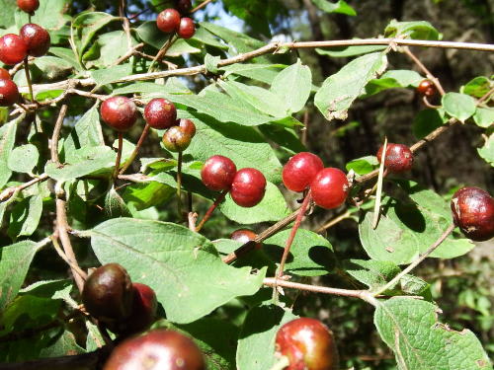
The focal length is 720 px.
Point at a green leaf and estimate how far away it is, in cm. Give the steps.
Location: (173, 265)
Edge pixels: (92, 230), (252, 293)
Span in the image = √((252 - 92)² + (293 - 230)²) = 172 px
True span ≈ 3.2 cm
Depth = focal length · true span / span in the image = 720 · 3.2 / 172 = 13.4 cm
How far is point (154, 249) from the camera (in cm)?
13.4
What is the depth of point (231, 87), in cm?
18.5
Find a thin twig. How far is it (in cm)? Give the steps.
Location: (416, 261)
Edge pixels: (374, 295), (454, 227)
Span in the image = √((454 - 374)² + (295 - 227)²) = 105 px
True span ≈ 2.0 cm
Depth = focal length · true span / span in the image = 720 · 2.0 / 105 = 13.7 cm
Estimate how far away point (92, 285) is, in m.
0.115
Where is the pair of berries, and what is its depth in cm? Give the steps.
Location: (119, 300)
Edge pixels: (88, 277), (150, 324)
Span in the image = √((150 - 88)² + (324 - 277)²) = 78 px
True span ≈ 1.2 cm
Depth = focal length · true span / span in the image = 720 · 1.2 / 78 = 11.1 cm
